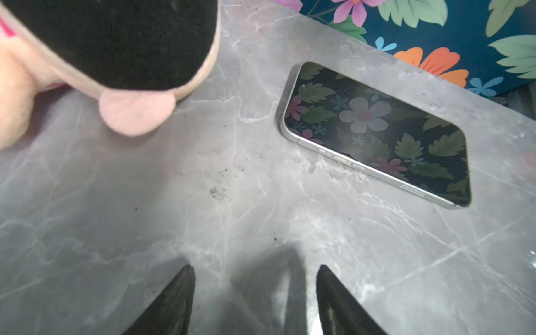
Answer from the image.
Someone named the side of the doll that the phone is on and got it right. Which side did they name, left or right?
right
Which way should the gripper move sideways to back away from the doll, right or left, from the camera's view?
right
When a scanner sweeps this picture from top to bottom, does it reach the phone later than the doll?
yes
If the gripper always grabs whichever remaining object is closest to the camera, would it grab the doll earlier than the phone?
yes
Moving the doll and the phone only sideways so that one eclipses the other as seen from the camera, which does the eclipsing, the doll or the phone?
the doll
